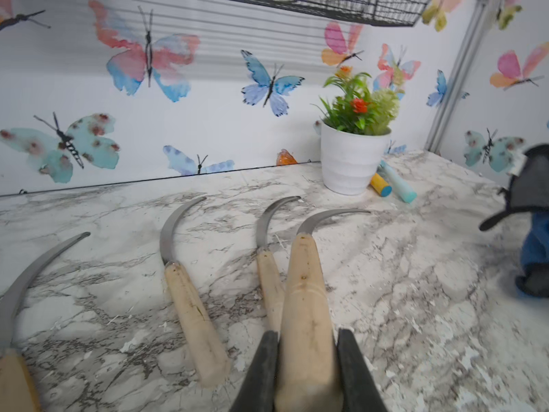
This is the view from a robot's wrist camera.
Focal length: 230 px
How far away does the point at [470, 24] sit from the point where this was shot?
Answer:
0.550 metres
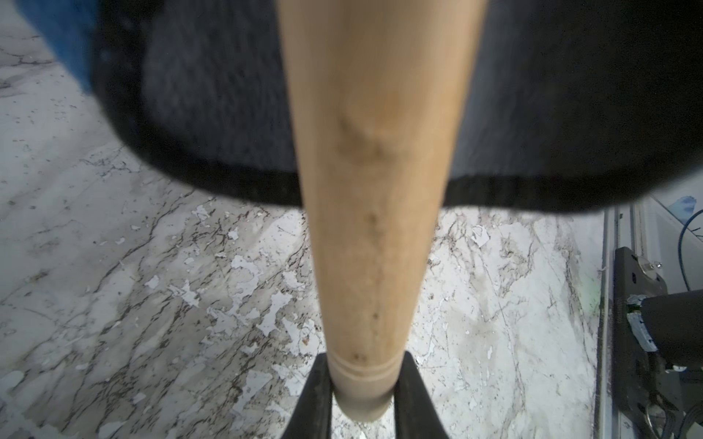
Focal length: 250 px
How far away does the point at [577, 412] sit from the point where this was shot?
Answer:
0.205 metres
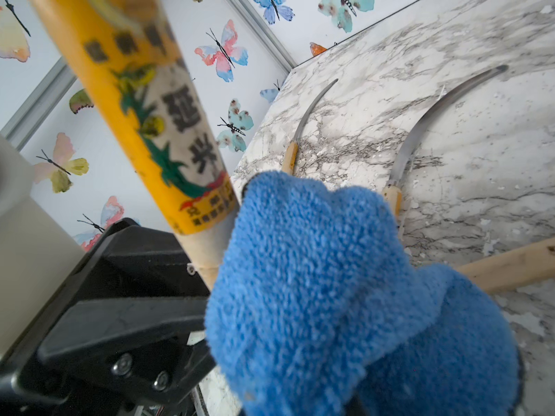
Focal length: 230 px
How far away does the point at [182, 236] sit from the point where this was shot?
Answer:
0.068 metres
